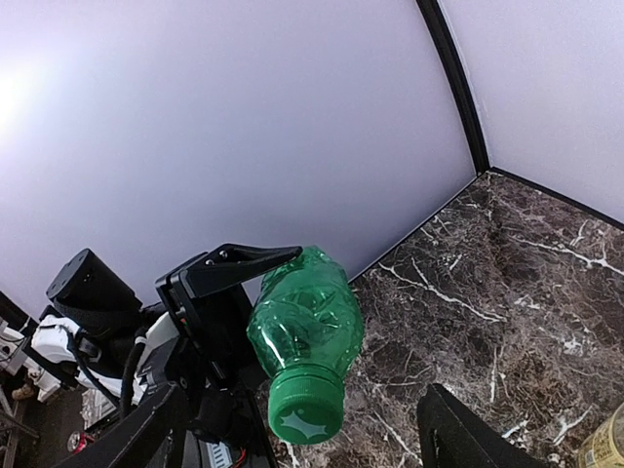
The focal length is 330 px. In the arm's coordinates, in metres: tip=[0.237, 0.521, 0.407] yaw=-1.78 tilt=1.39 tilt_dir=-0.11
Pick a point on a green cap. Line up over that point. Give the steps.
Green cap: at (306, 394)
Spot straight below the gripper: (338, 428)
Offset right in the picture: about -0.006 m
Offset up in the picture: about 0.011 m
Picture right, in the arm's axes = (cos(yaw), sin(yaw)) = (cos(-1.78), sin(-1.78)) = (-0.208, -0.978)
Picture up, in the arm's axes = (-sin(yaw), cos(yaw)) = (0.978, -0.208)
Move = offset right * picture right + offset up * picture up = -0.006 * (-0.208, -0.978) + 0.011 * (0.978, -0.208) = (0.012, 0.004) m
Target = tip + move = (0.237, 0.521) + (0.012, 0.004) = (0.249, 0.525) m
Length of the move = sqrt(0.012^2 + 0.004^2) = 0.013 m
Lined up to begin with (within 0.02 m)? 0.013 < 0.02, so yes
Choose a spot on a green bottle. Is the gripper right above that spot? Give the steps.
Green bottle: at (306, 329)
Spot straight below the gripper: (338, 428)
Offset right in the picture: about -0.012 m
Offset up in the picture: about 0.050 m
Picture right, in the arm's axes = (cos(yaw), sin(yaw)) = (cos(-1.78), sin(-1.78)) = (-0.208, -0.978)
Picture up, in the arm's axes = (-sin(yaw), cos(yaw)) = (0.978, -0.208)
Move = offset right * picture right + offset up * picture up = -0.012 * (-0.208, -0.978) + 0.050 * (0.978, -0.208) = (0.051, 0.001) m
Target = tip + move = (0.237, 0.521) + (0.051, 0.001) = (0.288, 0.522) m
Length of the move = sqrt(0.051^2 + 0.001^2) = 0.051 m
Lined up (within 0.02 m)? 0.051 >= 0.02, so no
